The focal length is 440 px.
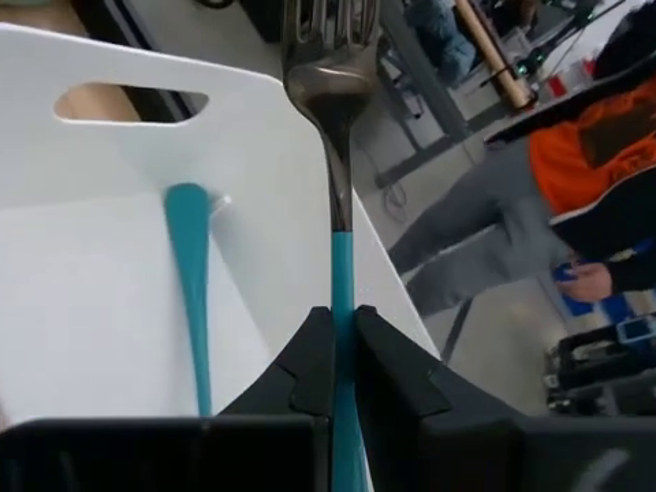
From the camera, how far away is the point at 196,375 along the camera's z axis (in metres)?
0.176

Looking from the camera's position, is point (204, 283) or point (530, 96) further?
point (530, 96)

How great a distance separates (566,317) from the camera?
4.722 metres

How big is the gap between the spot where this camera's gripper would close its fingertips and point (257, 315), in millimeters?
109

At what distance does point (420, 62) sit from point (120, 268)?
2360 mm

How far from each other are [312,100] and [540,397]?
3.592 m

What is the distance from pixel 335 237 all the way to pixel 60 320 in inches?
4.30

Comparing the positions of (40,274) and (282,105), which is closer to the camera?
(40,274)

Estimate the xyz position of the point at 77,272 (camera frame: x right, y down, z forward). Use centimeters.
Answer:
(-9.4, 1.0, 16.0)

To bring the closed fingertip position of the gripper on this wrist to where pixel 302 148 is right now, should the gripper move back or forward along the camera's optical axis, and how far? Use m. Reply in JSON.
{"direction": "forward", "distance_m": 0.066}

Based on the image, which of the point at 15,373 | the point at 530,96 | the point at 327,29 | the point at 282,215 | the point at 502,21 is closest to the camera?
the point at 327,29

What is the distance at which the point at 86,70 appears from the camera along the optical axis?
0.373 ft

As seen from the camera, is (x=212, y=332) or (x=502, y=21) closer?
(x=212, y=332)

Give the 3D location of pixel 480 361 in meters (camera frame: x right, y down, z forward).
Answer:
(0.885, 0.675, 2.617)

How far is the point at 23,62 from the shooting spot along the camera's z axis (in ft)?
0.327

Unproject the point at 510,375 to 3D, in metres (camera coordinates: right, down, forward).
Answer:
(1.176, 0.837, 2.905)

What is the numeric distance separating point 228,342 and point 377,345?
127 millimetres

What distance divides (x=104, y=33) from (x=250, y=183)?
10.9 centimetres

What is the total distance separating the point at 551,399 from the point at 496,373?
93.2 cm

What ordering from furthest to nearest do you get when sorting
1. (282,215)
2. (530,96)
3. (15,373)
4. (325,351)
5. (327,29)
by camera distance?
1. (530,96)
2. (282,215)
3. (15,373)
4. (327,29)
5. (325,351)

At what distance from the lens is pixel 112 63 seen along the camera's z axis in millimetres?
117

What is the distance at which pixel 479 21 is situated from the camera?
209.1cm

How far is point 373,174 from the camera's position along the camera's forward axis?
2.531 metres

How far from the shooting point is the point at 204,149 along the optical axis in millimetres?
189

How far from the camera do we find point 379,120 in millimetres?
2937

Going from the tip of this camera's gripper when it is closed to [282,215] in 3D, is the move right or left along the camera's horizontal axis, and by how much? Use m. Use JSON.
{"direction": "left", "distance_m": 0.025}

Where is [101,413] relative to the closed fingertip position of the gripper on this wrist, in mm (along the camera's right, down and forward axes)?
(-83, 38, 37)
